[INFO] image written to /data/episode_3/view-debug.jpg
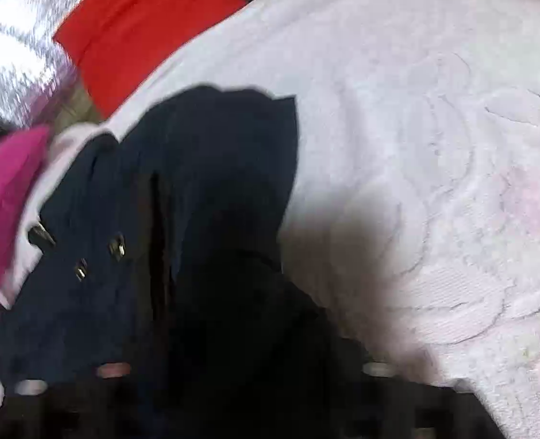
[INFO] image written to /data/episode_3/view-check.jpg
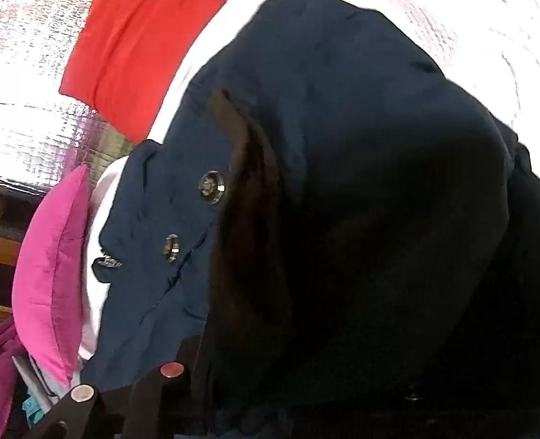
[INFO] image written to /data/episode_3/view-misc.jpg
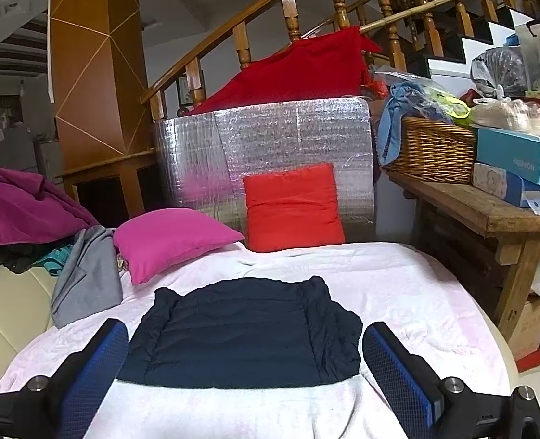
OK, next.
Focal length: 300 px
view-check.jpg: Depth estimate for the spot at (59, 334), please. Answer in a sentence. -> The picture puts the spot at (59, 334) at a depth of 0.378 meters.
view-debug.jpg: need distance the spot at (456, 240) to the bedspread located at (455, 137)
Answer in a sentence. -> The estimated distance from the bedspread located at (455, 137) to the spot at (456, 240) is 0.054 meters.
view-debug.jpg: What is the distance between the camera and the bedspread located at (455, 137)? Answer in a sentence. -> The bedspread located at (455, 137) is at a depth of 0.124 meters.
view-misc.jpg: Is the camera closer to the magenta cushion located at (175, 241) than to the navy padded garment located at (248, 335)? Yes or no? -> no
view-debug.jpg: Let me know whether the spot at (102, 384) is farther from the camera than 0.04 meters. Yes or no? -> yes
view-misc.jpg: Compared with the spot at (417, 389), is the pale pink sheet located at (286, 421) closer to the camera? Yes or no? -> no
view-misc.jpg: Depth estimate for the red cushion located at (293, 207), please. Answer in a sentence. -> As far as I can tell, the red cushion located at (293, 207) is 1.214 meters from the camera.
